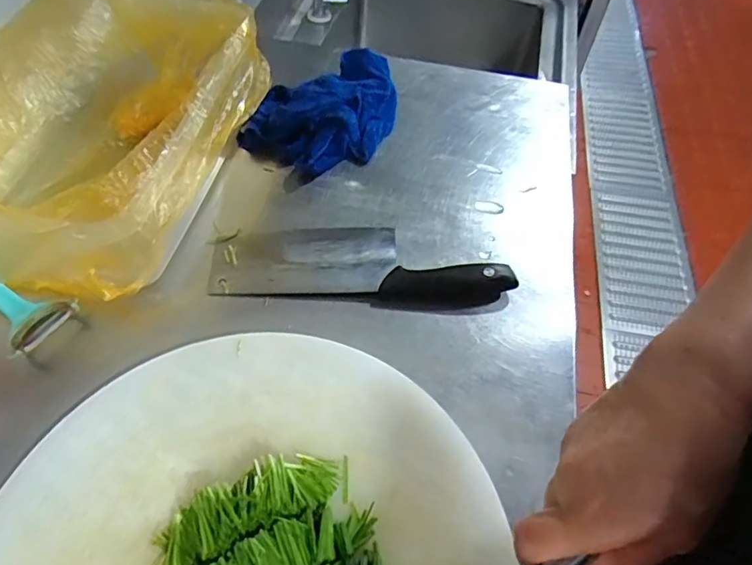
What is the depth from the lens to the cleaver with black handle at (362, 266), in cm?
50.4
